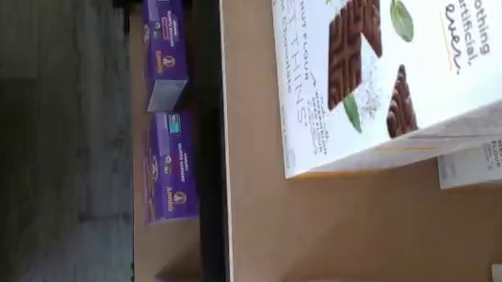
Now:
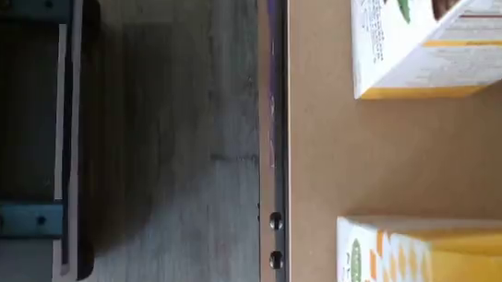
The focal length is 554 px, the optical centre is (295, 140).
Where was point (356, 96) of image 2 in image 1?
[287, 176]
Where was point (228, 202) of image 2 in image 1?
[97, 264]
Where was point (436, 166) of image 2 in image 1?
[354, 234]
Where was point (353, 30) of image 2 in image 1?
[284, 120]
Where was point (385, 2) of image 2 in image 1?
[330, 110]
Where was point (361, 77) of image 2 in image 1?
[295, 162]
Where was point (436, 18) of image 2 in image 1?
[392, 136]
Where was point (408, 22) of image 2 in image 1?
[359, 132]
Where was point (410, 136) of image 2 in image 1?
[331, 210]
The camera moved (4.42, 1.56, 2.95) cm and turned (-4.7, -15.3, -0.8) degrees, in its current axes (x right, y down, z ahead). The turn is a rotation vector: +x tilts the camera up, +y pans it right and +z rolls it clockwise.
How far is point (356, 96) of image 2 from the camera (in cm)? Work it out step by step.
In image 1: (287, 176)
Lens distortion: small
Without the rotation = (287, 176) rotated by (4.7, 15.3, 0.8) degrees = (438, 132)
Shift in x = 438 - 356 = 82 px
Pixels from centre = 438 - 295 = 143 px
Depth = (focal length * move right - pixels from centre * move ahead) / shift = (554 * 4.42 - 143 * 2.95) / 82 = (2448.68 - 421.85) / 82 = 2026.83 / 82 = 24.7 cm
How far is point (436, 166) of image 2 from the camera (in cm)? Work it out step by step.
In image 1: (354, 234)
Lens distortion: small
Without the rotation = (354, 234) rotated by (4.7, 15.3, 0.8) degrees = (509, 194)
Shift in x = 509 - 436 = 73 px
Pixels from centre = 509 - 295 = 214 px
Depth = (focal length * move right - pixels from centre * move ahead) / shift = (554 * 4.42 - 214 * 2.95) / 73 = (2448.68 - 631.3) / 73 = 1817.38 / 73 = 24.9 cm
